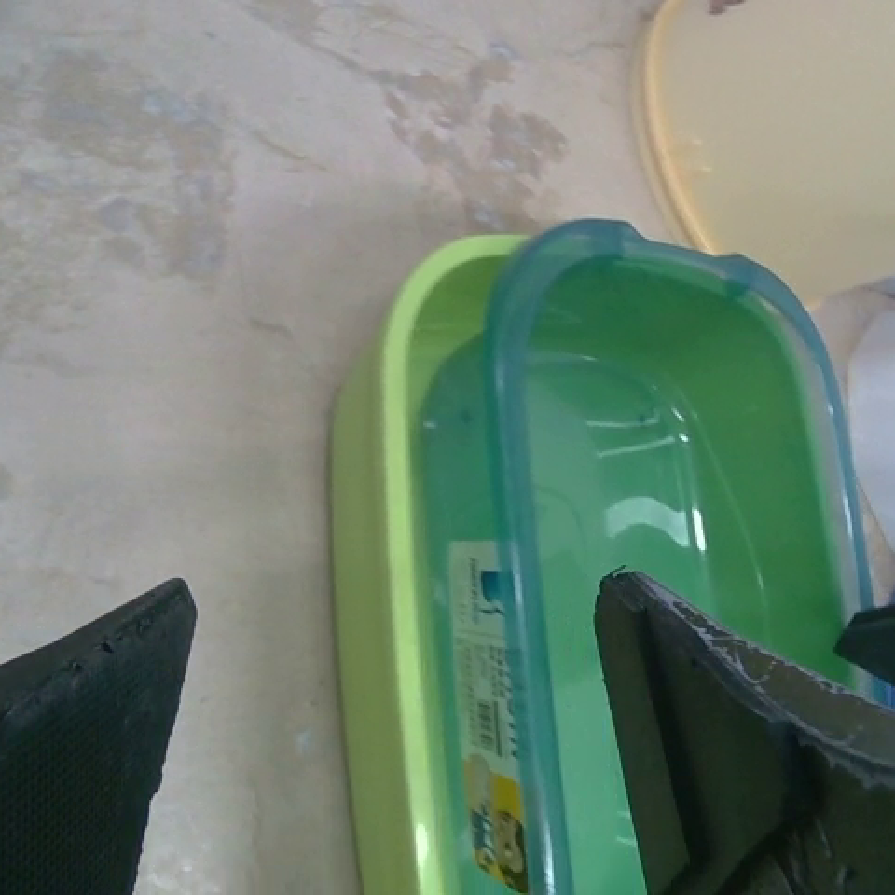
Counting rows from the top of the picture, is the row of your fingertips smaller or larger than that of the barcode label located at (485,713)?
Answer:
smaller
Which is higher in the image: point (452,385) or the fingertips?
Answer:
point (452,385)
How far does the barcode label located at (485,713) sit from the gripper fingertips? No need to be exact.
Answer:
13 cm
